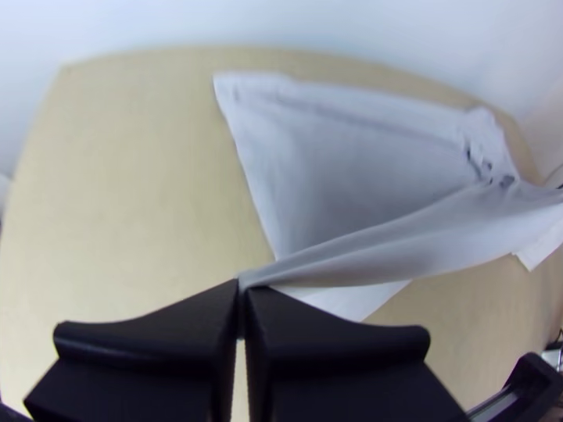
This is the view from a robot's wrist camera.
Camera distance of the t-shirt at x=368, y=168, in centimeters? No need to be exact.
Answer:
approx. 33 cm
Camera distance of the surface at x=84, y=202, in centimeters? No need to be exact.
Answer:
approx. 23 cm
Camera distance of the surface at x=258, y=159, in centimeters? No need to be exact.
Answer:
approx. 30 cm
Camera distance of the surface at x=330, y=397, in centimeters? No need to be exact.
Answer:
approx. 4 cm
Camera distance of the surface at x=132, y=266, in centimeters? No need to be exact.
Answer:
approx. 22 cm
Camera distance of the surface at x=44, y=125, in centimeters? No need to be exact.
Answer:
approx. 25 cm
